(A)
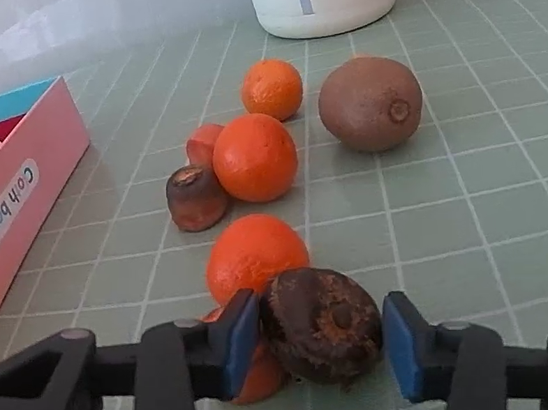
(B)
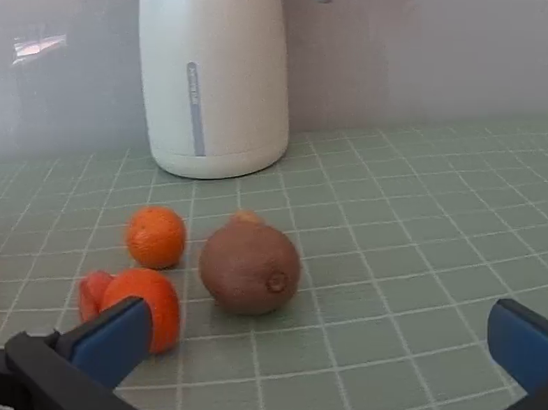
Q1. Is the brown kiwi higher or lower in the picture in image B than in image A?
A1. lower

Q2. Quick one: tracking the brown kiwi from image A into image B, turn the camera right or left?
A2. left

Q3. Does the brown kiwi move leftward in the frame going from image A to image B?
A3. yes

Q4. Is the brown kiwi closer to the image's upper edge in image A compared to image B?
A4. yes

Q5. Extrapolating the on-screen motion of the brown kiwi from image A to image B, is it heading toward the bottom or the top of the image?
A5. the bottom

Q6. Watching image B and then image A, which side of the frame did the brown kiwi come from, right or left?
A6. left

